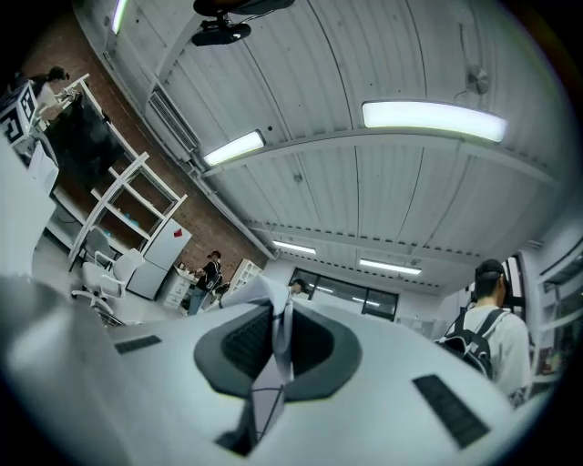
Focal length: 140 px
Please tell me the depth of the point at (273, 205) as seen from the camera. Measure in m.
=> Approx. 2.795 meters
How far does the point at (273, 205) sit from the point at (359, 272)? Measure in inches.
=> Approx. 126.4 inches
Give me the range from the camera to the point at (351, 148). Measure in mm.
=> Approx. 1256 millimeters
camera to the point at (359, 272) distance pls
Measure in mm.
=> Approx. 3762 millimeters
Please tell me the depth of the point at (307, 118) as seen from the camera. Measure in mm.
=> Approx. 1173 millimeters
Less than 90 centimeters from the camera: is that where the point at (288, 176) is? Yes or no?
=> No
